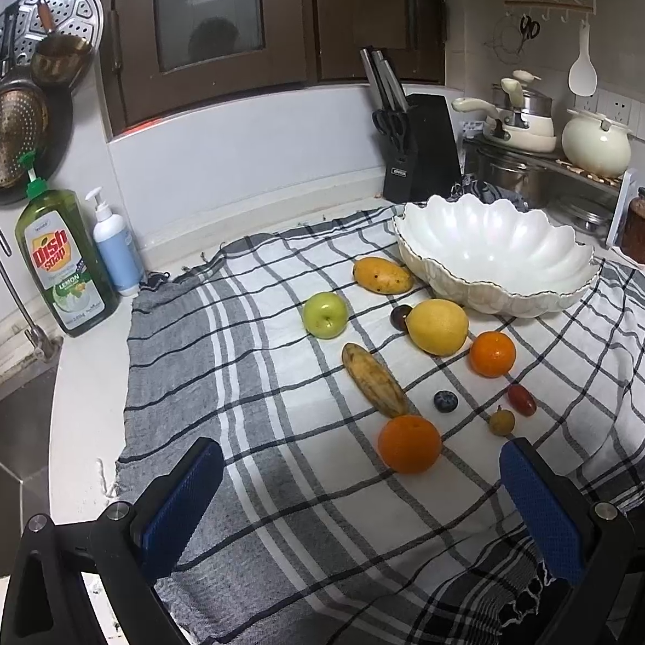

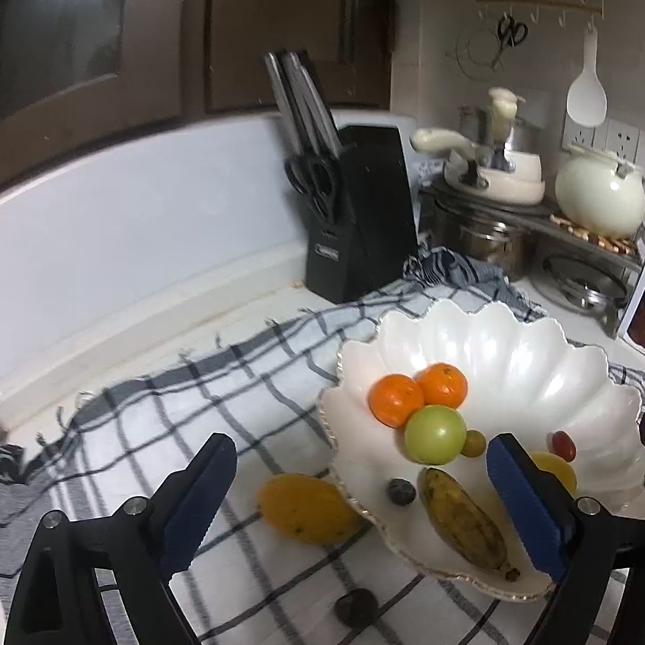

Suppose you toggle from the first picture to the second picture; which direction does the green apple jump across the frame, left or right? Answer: right
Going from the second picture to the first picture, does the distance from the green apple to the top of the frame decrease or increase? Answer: decrease
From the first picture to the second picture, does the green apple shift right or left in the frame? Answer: right
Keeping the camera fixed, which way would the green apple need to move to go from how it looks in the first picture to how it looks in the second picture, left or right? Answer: right
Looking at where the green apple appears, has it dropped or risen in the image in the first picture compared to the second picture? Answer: risen
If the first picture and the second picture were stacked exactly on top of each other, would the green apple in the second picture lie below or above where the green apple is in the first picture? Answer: below
